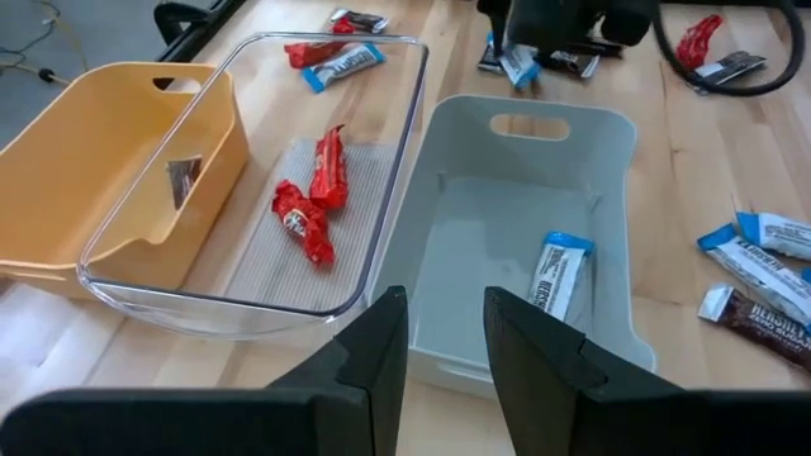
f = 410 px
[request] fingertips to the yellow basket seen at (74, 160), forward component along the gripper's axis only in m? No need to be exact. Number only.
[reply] 0.25
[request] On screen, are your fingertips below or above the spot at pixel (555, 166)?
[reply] below
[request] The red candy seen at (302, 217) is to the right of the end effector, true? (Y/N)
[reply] N
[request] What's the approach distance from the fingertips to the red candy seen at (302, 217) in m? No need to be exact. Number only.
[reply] 0.20
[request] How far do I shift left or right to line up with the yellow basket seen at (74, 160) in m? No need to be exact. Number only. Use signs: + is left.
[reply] 0.29
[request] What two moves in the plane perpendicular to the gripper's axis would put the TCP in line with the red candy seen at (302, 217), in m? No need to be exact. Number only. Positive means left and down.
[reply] [0.09, 0.04]
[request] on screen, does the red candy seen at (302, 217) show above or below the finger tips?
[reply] above
